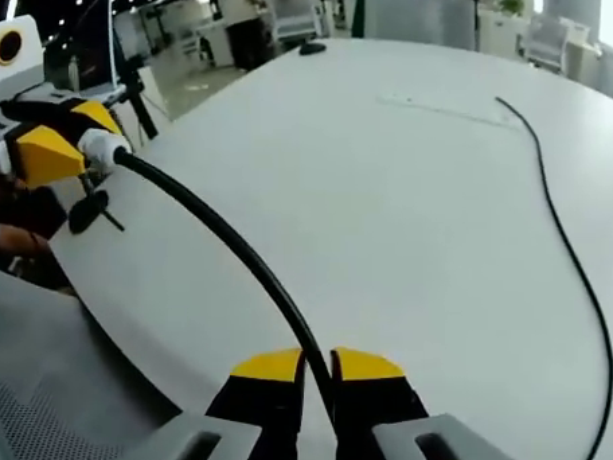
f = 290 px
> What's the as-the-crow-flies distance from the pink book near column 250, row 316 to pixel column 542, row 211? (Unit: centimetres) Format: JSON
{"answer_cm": null}
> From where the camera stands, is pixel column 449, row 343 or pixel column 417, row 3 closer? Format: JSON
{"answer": "pixel column 449, row 343"}
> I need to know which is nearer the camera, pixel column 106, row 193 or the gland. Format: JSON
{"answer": "gland"}
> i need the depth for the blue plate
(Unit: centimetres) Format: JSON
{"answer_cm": null}
